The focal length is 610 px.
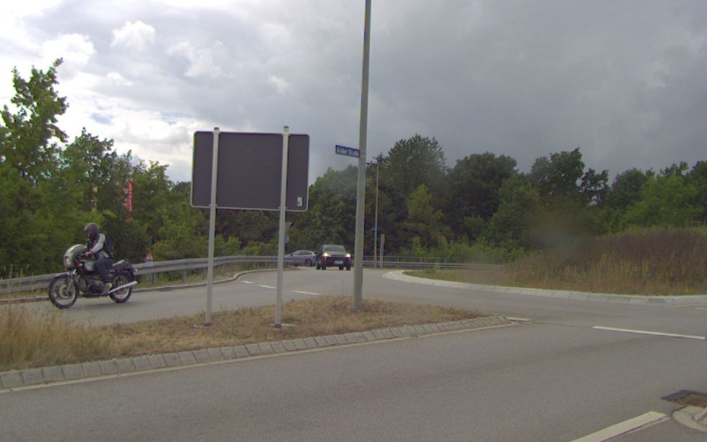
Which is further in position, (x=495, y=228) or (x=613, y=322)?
(x=495, y=228)

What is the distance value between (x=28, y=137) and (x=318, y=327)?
22.4m

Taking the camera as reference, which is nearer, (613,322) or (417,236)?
(613,322)

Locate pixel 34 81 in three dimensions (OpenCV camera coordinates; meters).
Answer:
(-14.86, -6.28, 26.85)

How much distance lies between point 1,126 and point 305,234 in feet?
144

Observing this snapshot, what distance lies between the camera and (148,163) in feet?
205

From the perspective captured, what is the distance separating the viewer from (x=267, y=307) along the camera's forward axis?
10.4 m

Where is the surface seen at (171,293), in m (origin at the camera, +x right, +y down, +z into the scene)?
(-4.25, 1.63, 13.78)

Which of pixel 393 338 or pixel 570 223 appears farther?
pixel 570 223

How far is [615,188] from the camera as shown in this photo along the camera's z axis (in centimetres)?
7519

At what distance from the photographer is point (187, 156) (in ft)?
28.8

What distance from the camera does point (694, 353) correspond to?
810cm

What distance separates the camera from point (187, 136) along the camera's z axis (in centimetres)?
881

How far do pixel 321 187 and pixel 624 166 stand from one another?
118ft

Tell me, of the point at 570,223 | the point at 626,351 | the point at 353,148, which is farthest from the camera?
the point at 570,223

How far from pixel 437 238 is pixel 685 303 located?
4376 cm

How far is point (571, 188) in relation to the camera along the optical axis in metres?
75.9

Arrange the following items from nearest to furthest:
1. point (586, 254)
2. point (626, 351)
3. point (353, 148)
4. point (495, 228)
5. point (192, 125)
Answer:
point (626, 351)
point (192, 125)
point (353, 148)
point (586, 254)
point (495, 228)

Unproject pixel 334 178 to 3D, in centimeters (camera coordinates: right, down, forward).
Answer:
(-232, -465, 7017)

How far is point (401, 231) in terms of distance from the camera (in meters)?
69.1

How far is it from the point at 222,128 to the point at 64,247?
25.1 metres

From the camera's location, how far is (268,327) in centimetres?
803

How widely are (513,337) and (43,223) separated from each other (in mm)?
23409
